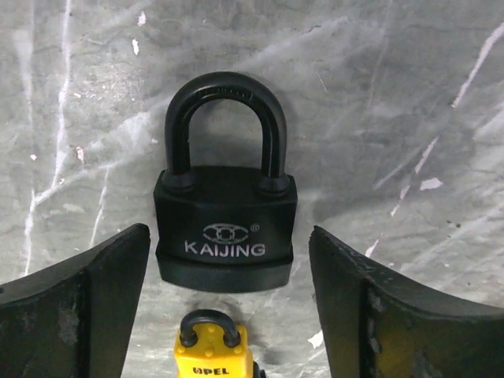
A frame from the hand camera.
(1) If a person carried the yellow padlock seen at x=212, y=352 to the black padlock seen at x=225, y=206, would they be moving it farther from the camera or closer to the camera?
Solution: closer
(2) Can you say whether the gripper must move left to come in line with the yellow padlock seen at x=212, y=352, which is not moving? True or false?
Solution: true
